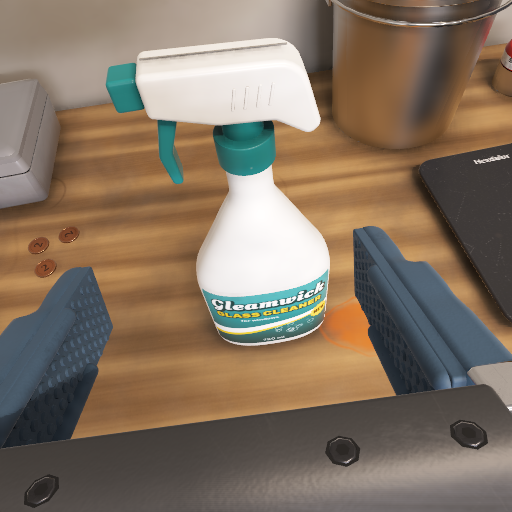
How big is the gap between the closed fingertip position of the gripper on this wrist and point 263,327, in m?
0.204

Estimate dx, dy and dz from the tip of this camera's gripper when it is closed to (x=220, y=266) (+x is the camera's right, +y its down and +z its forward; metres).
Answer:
(-0.014, -0.002, 0.134)

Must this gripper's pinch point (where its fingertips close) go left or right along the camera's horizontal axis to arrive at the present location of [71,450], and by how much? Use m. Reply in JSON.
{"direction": "left", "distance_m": 0.018}

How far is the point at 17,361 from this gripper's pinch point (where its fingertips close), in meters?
0.073

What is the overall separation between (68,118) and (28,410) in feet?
2.062

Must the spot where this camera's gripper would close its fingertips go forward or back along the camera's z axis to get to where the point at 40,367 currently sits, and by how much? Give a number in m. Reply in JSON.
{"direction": "back", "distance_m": 0.051}

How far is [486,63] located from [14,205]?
2.279 ft

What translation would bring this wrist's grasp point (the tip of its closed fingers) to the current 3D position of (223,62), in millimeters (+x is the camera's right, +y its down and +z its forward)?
(-4, -94, 25)

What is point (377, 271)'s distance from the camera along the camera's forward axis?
118 mm

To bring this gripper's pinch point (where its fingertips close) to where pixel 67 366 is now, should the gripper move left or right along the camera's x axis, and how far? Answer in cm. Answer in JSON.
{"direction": "left", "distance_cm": 4.5}

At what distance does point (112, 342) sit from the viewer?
40.2 cm

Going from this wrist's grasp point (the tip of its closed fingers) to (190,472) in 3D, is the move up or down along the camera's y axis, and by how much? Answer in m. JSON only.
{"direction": "down", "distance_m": 0.022}

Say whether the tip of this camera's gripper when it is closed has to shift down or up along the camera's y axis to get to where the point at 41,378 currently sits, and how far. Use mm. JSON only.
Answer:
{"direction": "down", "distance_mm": 22}

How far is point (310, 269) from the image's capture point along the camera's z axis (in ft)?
0.973

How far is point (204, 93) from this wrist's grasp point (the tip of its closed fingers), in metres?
0.089

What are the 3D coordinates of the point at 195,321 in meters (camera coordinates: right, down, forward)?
(-0.060, 0.065, 0.407)

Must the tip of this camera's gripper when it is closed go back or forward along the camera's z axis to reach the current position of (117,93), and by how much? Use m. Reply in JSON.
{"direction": "forward", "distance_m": 0.030}

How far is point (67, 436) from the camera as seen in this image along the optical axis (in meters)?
0.110

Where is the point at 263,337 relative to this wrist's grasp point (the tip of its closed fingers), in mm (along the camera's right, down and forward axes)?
(17, 64, 213)

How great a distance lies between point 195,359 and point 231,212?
0.604 ft
